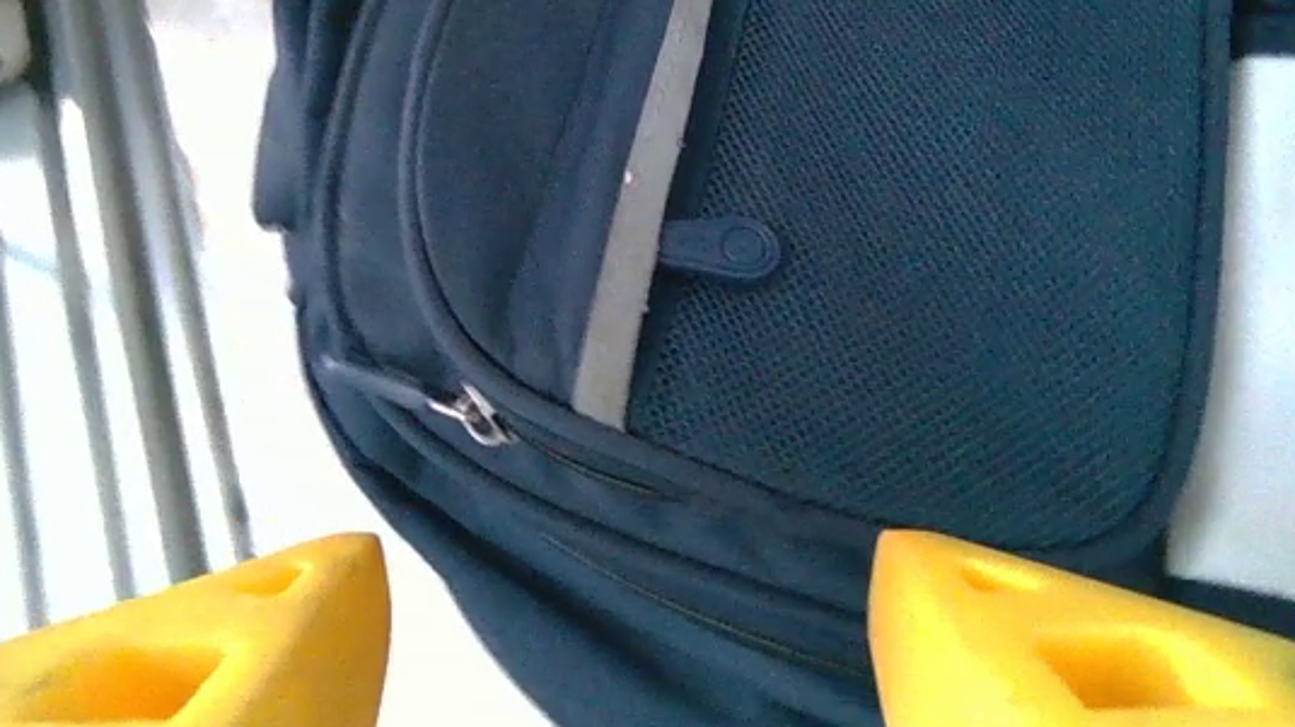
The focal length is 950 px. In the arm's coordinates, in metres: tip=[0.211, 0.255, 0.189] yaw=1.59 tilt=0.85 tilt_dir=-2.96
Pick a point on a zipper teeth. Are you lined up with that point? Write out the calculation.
Zipper teeth: at (747, 636)
Spot straight below the gripper: (724, 591)
Offset right in the picture: about 0.004 m
Offset up in the picture: about -0.008 m
Picture right, in the arm's axes = (cos(yaw), sin(yaw)) = (cos(1.59), sin(1.59)) = (-0.019, 1.000)
Picture up, in the arm's axes = (-sin(yaw), cos(yaw)) = (-1.000, -0.019)
Move = offset right * picture right + offset up * picture up = 0.004 * (-0.019, 1.000) + (-0.008) * (-1.000, -0.019) = (0.008, 0.004) m
Target = tip + move = (0.211, 0.255) + (0.008, 0.004) = (0.219, 0.259) m
Distance to move = sqrt(0.008^2 + 0.004^2) = 0.009 m
Lined up (within 0.02 m)? 0.009 < 0.02, so yes
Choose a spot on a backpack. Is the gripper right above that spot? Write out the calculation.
Backpack: at (832, 105)
Spot straight below the gripper: (724, 591)
Offset right in the picture: about 0.029 m
Offset up in the picture: about 0.095 m
Picture right, in the arm's axes = (cos(yaw), sin(yaw)) = (cos(1.59), sin(1.59)) = (-0.019, 1.000)
Picture up, in the arm's axes = (-sin(yaw), cos(yaw)) = (-1.000, -0.019)
Move = offset right * picture right + offset up * picture up = 0.029 * (-0.019, 1.000) + 0.095 * (-1.000, -0.019) = (-0.096, 0.027) m
Target = tip + move = (0.211, 0.255) + (-0.096, 0.027) = (0.115, 0.282) m
Distance to move = sqrt((-0.096)^2 + 0.027^2) = 0.100 m
Lined up (within 0.02 m)? 0.100 >= 0.02, so no
